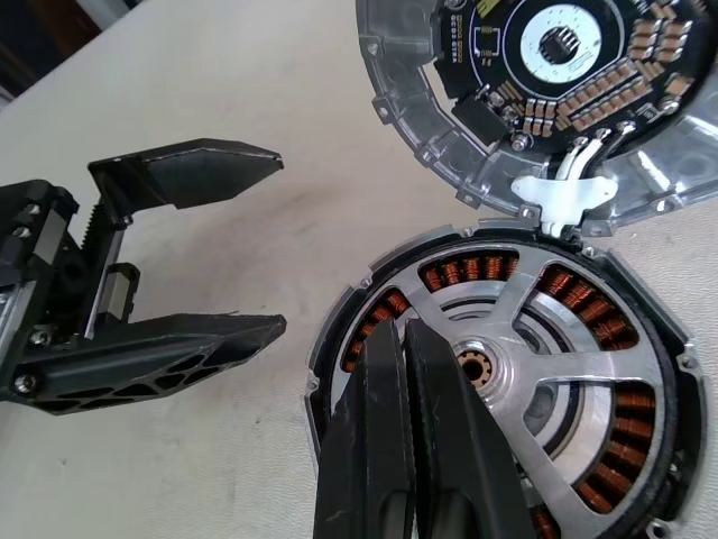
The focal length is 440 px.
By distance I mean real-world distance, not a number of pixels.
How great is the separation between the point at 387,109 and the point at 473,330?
64 millimetres

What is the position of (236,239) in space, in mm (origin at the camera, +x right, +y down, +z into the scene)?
(-61, -16, 228)

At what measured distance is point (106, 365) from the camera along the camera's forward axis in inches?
4.54

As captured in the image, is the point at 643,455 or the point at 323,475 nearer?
the point at 323,475

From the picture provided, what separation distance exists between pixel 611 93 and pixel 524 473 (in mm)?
86

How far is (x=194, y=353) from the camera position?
12.0 centimetres

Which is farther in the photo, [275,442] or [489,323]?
[275,442]

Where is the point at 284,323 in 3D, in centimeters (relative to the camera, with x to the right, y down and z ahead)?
(-2.0, 1.6, 12.9)

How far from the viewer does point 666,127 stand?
0.316ft

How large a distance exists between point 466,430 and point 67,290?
0.434 ft

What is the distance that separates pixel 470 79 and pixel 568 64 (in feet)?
0.08

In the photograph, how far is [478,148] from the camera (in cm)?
11.9

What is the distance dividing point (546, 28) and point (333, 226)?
125 mm

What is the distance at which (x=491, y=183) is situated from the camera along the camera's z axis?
0.12 metres

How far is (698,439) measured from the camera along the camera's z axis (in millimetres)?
90

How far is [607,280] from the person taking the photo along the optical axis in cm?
10.7

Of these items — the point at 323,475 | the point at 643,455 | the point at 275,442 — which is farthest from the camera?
the point at 275,442

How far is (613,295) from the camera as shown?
0.10 metres

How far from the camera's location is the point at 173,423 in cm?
18.9

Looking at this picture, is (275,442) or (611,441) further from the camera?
(275,442)

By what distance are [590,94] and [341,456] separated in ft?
0.32

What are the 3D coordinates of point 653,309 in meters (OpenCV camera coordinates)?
(0.070, 0.009, 0.103)

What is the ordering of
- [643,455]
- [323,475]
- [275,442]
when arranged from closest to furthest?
[323,475] < [643,455] < [275,442]
